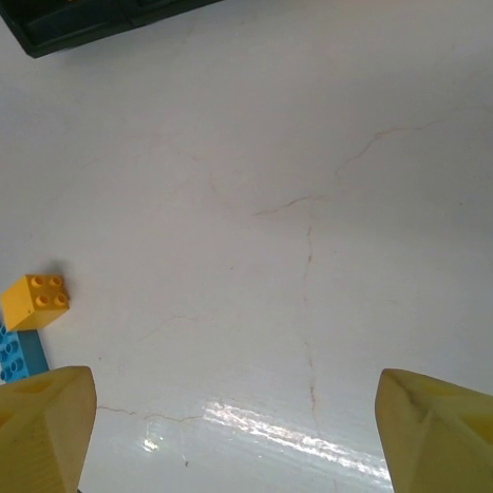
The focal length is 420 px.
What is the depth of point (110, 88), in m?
0.339
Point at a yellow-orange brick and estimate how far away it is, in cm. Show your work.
Position in the image: (35, 299)
Edges: (2, 307), (67, 295)
Span in the image = √((67 - 2)² + (307 - 295)²) = 66 px
Real span ≈ 5.2 cm
Distance from the camera = focal length × real span / span in the image = 420 × 5.2 / 66 = 33.1 cm
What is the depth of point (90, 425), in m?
0.093
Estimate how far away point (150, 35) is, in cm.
32.1
